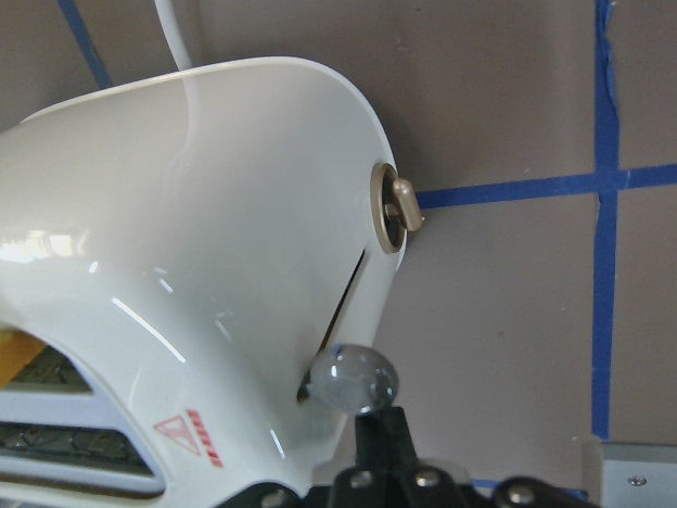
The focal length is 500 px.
(1) How far does the camera sit from the spot at pixel (647, 187)? Tell me briefly.
Solution: About 224 mm.
(2) I'd like the distance from the camera to the spot at pixel (127, 137). Tell me briefly.
Solution: Depth: 175 mm.
(3) The spot at pixel (405, 328) or the spot at pixel (346, 353): which one is farther away from the camera? Tell me briefly.
Solution: The spot at pixel (405, 328), by depth.
(4) How far off is the spot at pixel (233, 190) from whoever took this picture? Tell me briefly.
Solution: Estimated at 146 mm.
(5) how far away is the spot at pixel (493, 306) from the camera in this shot
Tell me briefly.
Solution: Somewhere near 286 mm.
(6) please estimate depth for the spot at pixel (356, 97)
Tell me briefly.
Solution: It's about 223 mm away.
